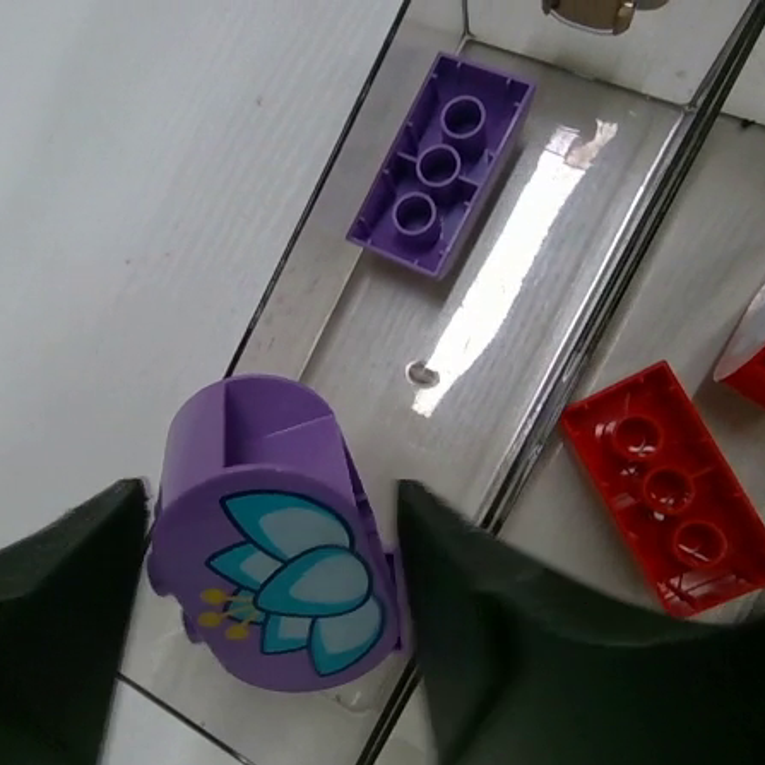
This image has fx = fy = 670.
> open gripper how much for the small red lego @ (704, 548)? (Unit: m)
Around 0.031 metres across.
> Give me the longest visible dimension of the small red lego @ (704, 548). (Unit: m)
close to 0.063 metres
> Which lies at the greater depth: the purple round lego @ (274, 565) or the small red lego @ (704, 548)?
The small red lego, I'd say.
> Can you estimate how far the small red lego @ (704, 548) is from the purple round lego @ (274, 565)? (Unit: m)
The distance is about 0.128 metres.
